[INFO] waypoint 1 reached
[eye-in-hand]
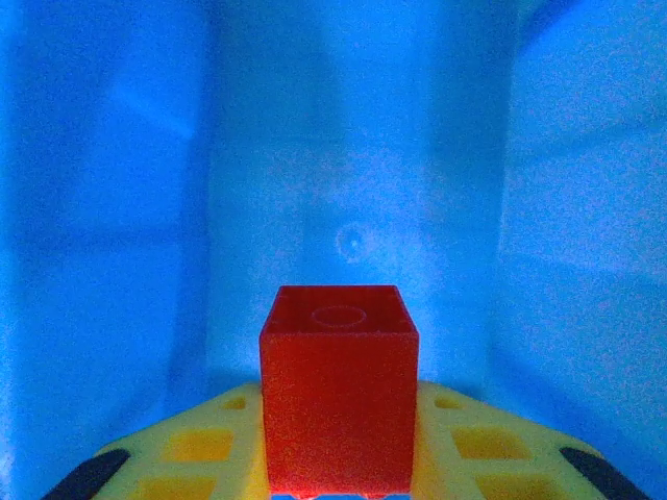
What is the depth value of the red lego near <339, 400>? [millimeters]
Roughly 77mm.
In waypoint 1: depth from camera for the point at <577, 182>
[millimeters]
Roughly 131mm.
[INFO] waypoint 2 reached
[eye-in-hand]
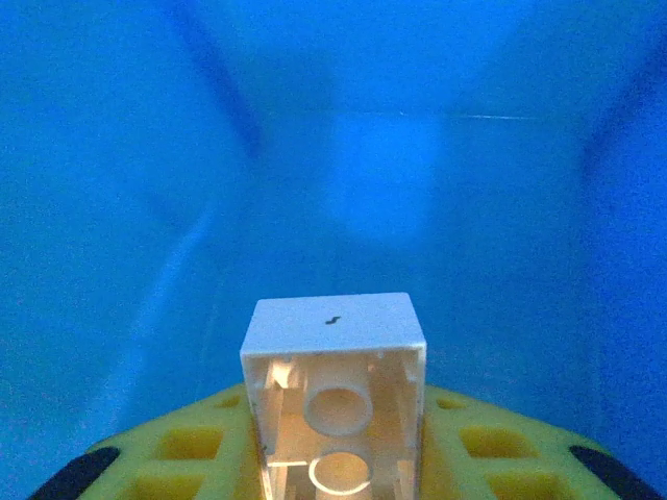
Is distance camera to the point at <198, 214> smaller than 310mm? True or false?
True.
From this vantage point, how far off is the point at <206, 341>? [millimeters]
Roughly 141mm.
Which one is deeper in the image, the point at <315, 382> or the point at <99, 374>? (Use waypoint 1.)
The point at <99, 374>.
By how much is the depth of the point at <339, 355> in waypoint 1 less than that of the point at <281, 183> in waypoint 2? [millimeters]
88mm.
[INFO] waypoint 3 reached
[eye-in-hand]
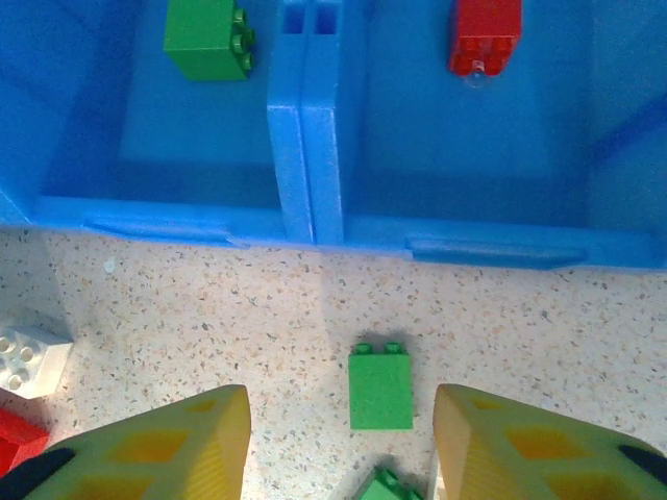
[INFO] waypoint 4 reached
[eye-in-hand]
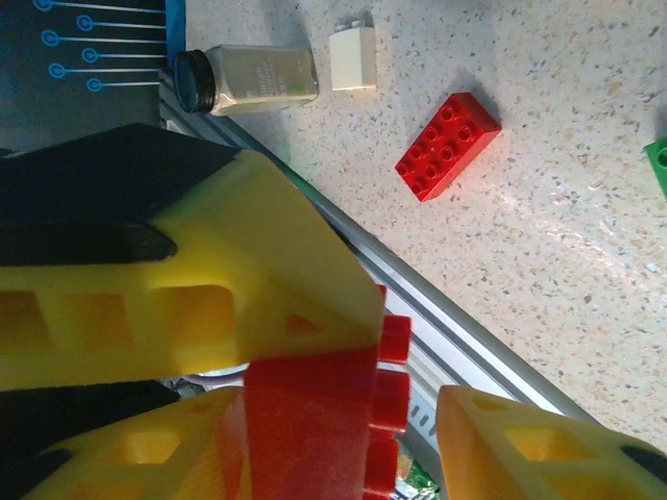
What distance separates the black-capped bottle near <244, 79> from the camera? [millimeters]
Roughly 296mm.
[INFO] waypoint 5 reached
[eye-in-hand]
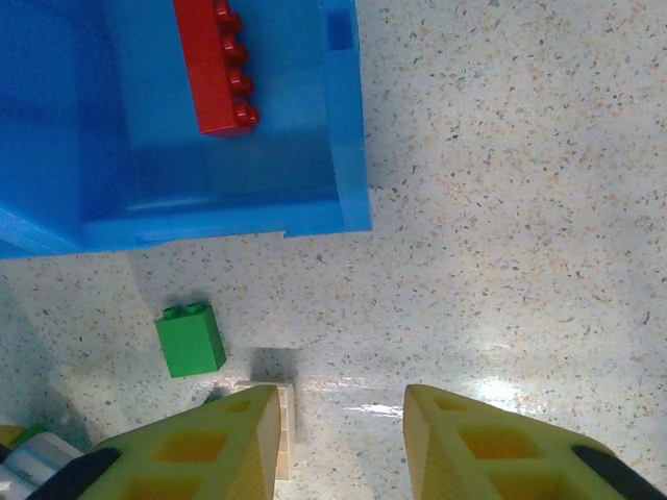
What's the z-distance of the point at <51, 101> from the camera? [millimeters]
Roughly 184mm.
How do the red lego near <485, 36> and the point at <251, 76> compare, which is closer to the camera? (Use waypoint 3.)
The red lego near <485, 36>.
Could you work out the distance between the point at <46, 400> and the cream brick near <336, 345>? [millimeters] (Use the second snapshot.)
Roughly 62mm.
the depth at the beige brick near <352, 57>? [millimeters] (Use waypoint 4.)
Roughly 283mm.
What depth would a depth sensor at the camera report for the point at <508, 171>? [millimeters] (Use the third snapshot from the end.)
Roughly 225mm.
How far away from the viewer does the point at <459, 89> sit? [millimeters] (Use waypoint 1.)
Roughly 171mm.
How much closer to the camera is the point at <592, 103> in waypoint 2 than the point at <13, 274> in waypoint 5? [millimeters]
129mm.
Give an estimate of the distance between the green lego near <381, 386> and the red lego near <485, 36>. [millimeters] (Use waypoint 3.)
Roughly 183mm.
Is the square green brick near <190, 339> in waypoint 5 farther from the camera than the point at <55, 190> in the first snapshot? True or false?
True.
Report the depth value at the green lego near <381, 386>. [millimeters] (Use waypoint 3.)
Roughly 207mm.
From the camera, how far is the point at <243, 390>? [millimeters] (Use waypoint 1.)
Roughly 86mm.
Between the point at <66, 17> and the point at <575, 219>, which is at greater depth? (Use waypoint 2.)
The point at <575, 219>.
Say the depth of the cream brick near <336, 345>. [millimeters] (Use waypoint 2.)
Roughly 69mm.
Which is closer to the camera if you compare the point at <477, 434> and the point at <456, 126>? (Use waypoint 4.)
The point at <477, 434>.
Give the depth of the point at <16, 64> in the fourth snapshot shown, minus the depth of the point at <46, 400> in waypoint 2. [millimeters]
382mm.
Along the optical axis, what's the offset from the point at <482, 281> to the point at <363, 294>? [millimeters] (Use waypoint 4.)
Roughly -202mm.
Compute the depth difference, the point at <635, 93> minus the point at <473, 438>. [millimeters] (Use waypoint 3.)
Roughly 120mm.
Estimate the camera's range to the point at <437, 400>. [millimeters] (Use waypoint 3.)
Roughly 91mm.
